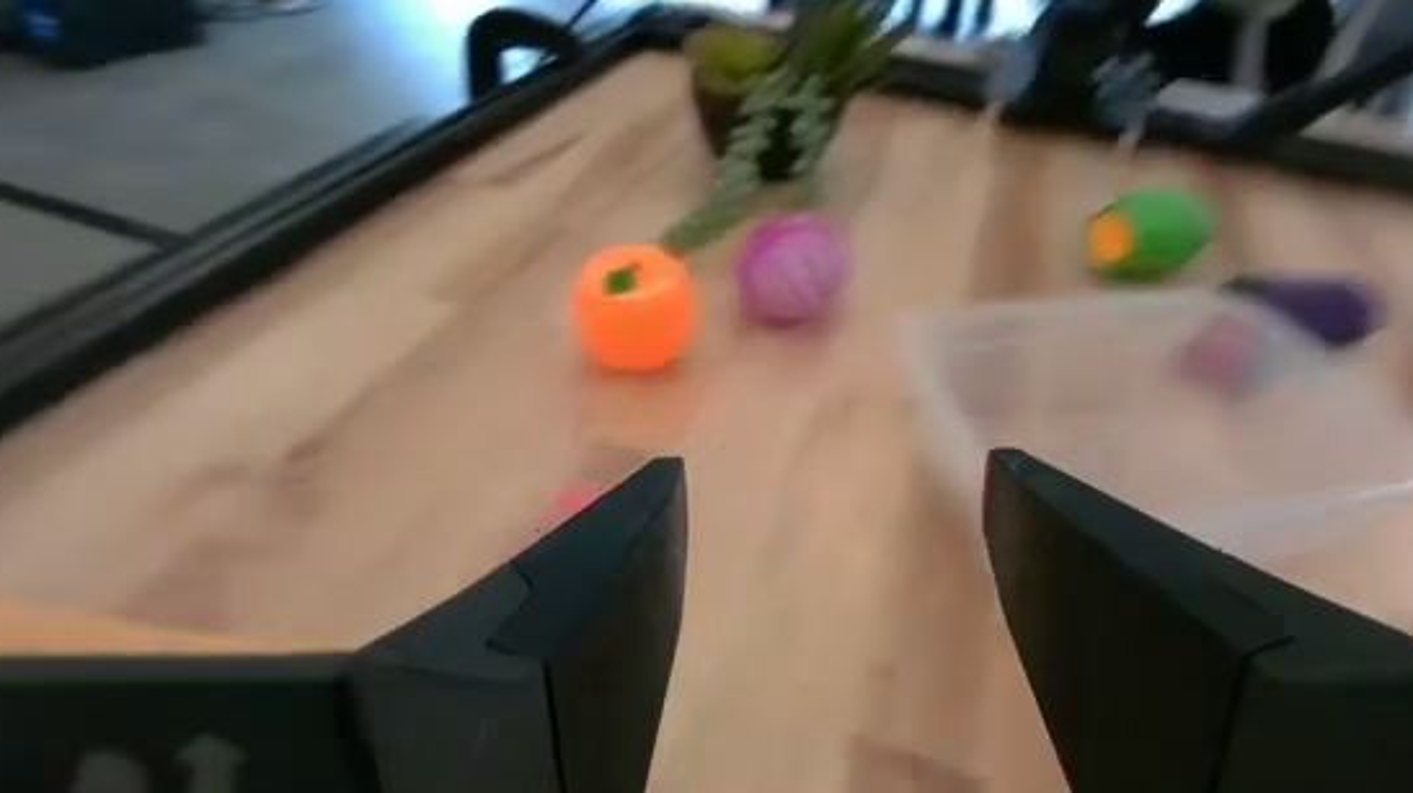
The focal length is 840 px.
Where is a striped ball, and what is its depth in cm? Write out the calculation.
Pixel: (794, 257)
Endpoints: (737, 269), (848, 269)
Apparent size = 848 - 737 = 111 px
Actual size: about 5.2 cm
Distance from the camera = focal length * actual size / apparent size = 840 * 5.2 / 111 = 39.4 cm
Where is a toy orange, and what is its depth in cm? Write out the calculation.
Pixel: (634, 288)
Endpoints: (634, 246), (634, 370)
Apparent size = 370 - 246 = 124 px
Actual size: about 5.3 cm
Distance from the camera = focal length * actual size / apparent size = 840 * 5.3 / 124 = 35.9 cm
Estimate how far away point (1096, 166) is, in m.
0.610
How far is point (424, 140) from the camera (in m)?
0.512
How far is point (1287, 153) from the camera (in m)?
0.637
